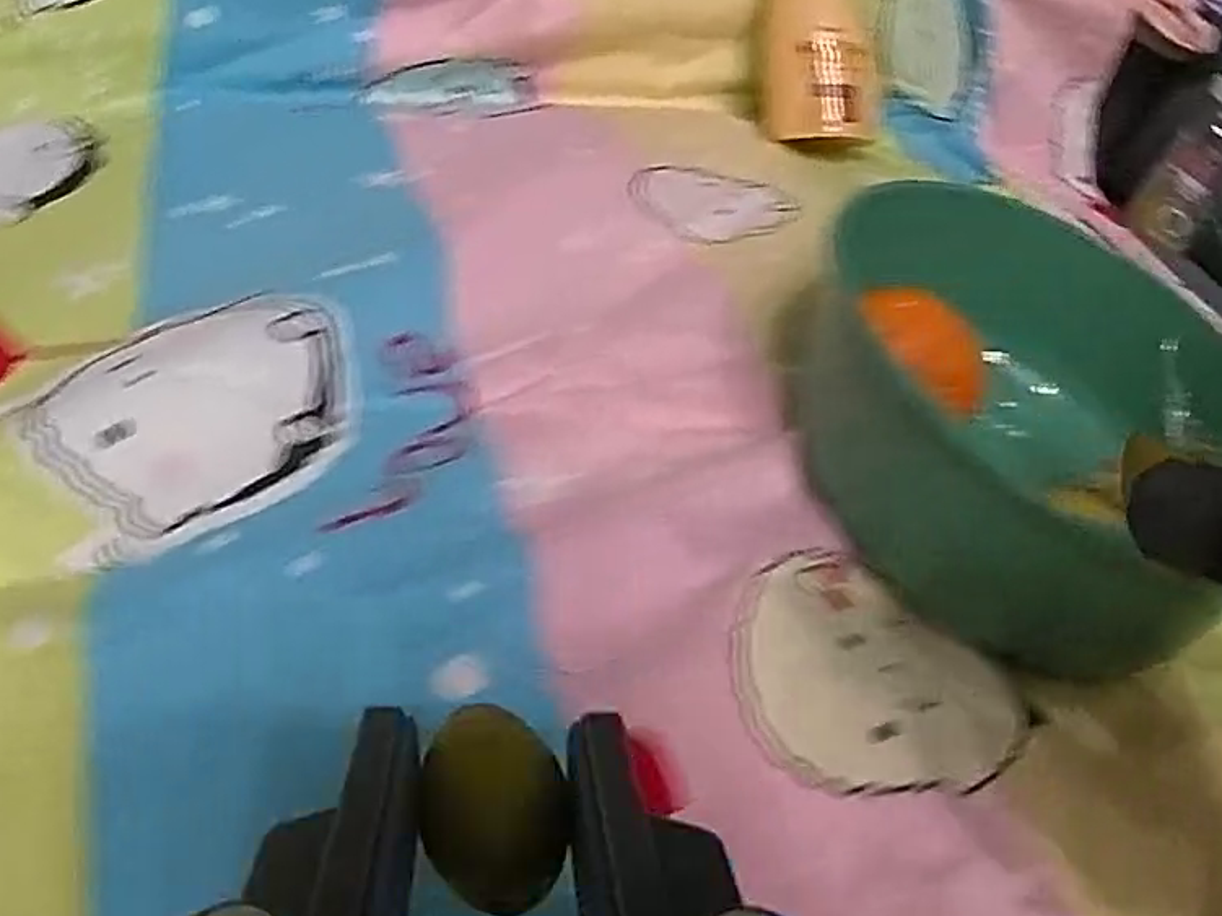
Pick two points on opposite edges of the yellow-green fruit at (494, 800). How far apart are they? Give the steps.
True span ≈ 2.5 cm
Edge pixels: (494, 706), (494, 915)
Span in the image = 915 - 706 = 209 px
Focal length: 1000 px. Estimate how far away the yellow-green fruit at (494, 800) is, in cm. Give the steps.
Depth = focal length * true span / span in the image = 1000 * 2.5 / 209 = 12.0 cm
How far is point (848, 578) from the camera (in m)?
0.306
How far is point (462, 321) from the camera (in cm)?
37.1
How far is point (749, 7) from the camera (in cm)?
57.1
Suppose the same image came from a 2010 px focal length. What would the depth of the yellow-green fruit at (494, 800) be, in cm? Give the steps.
Depth = focal length * true span / span in the image = 2010 * 2.5 / 209 = 24.0 cm
